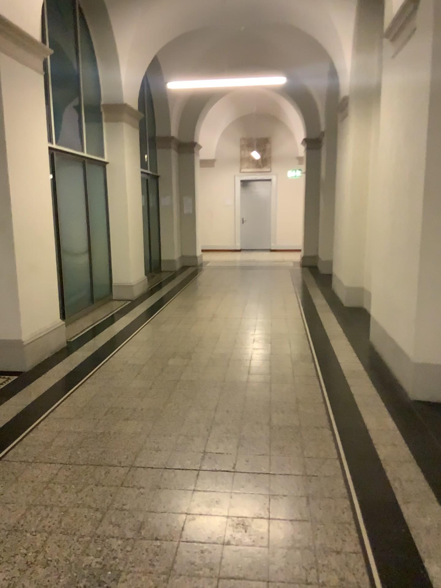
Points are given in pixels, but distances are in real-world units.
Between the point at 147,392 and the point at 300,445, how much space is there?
4.63 feet

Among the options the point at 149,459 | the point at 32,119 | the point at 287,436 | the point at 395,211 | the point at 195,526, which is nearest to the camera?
the point at 195,526

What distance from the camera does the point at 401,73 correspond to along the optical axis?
3.90 m

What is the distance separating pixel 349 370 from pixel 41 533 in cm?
288

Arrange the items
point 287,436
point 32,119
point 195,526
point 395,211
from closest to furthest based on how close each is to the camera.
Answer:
point 195,526 → point 287,436 → point 395,211 → point 32,119

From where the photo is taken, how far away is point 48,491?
256 cm

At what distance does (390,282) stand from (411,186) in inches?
34.4

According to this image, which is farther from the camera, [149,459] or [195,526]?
[149,459]

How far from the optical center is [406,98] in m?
3.79

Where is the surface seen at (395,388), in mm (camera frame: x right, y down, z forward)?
(1398, 802, 3881)

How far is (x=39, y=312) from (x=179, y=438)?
95.1 inches

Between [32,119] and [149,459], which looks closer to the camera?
[149,459]

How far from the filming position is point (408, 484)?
8.40ft

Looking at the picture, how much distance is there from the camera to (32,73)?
446cm

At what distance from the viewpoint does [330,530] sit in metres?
2.22

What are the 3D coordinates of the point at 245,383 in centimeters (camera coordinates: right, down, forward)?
(22, 80, 406)

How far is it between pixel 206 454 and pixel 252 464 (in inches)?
11.4

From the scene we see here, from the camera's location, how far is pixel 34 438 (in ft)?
10.3

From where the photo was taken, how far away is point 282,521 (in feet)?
7.53

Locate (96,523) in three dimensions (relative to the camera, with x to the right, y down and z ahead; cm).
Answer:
(-58, 111, 230)

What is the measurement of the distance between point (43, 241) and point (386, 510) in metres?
3.77

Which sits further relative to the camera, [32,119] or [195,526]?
[32,119]

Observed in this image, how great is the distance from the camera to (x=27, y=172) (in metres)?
4.44
